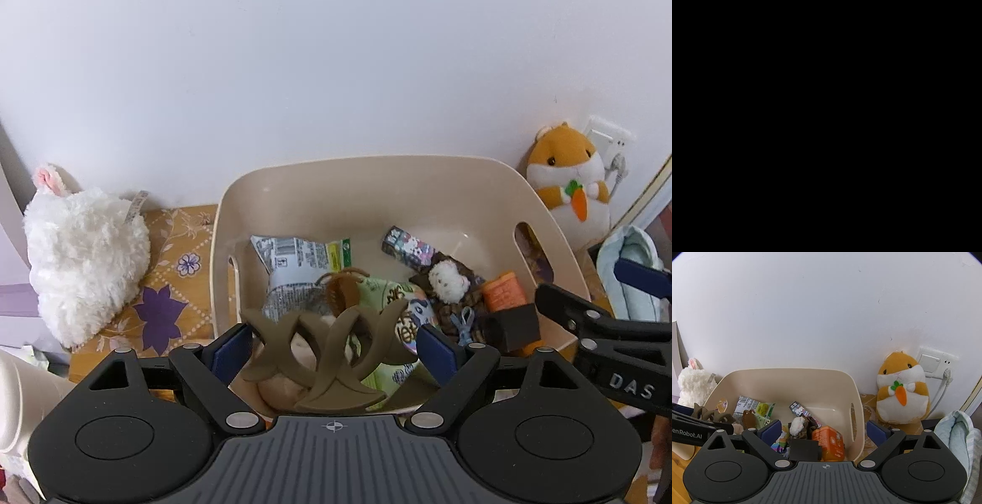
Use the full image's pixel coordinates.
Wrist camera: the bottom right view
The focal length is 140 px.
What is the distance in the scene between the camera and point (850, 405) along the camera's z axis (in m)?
0.291

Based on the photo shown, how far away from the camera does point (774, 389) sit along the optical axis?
0.335m

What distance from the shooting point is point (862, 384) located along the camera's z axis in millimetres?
408

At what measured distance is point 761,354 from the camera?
362mm

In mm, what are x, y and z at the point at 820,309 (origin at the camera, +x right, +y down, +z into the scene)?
(-13, -168, 277)

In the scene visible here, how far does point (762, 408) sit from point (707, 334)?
30.1 cm

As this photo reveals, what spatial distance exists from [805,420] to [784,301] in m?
0.256

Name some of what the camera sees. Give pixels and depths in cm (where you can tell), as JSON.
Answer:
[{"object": "black box", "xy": [803, 449], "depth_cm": 18.6}, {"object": "orange bottle", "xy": [828, 442], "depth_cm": 22.1}, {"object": "light blue cloth", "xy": [958, 430]}, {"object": "orange hamster plush", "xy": [903, 391], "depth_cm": 27.8}, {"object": "wall socket", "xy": [932, 362], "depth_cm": 32.9}]

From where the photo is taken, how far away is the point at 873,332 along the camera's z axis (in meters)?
0.304

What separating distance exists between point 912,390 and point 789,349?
30.4cm

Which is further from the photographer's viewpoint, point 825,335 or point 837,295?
point 825,335

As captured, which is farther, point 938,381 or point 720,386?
point 938,381

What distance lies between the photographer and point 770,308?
276mm

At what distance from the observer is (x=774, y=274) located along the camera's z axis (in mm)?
222

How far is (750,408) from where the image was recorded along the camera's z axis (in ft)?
0.946

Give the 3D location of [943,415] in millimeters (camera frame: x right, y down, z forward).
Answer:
(495, 116, 456)

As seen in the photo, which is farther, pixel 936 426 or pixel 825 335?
pixel 936 426

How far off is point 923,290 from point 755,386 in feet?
1.507
